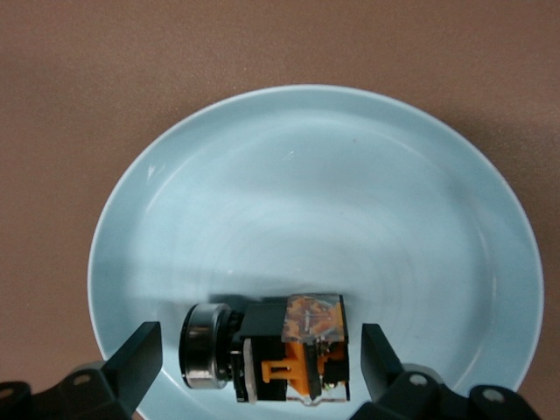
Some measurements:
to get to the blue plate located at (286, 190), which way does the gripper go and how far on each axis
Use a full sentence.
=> To touch the blue plate, the robot must shift its gripper 12 mm to the right, 74 mm up and 14 mm back.
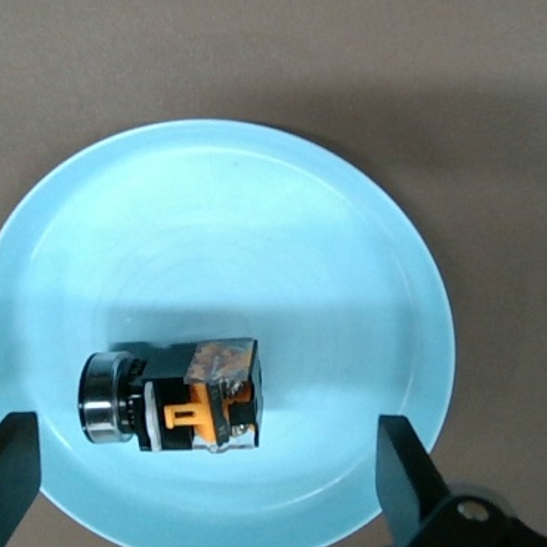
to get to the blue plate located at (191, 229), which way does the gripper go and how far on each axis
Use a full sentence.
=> To touch the blue plate, the robot must shift its gripper 10 mm to the left, 57 mm up and 65 mm forward.
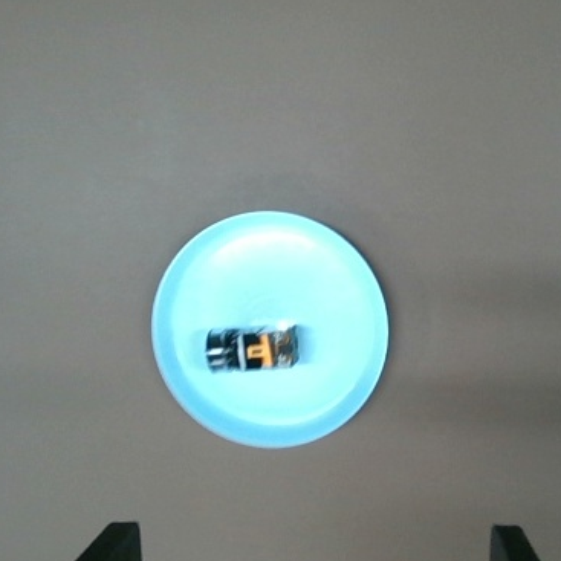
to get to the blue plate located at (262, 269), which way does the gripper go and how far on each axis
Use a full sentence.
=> To touch the blue plate, the robot must shift its gripper 62 mm to the left, 86 mm up and 313 mm forward.
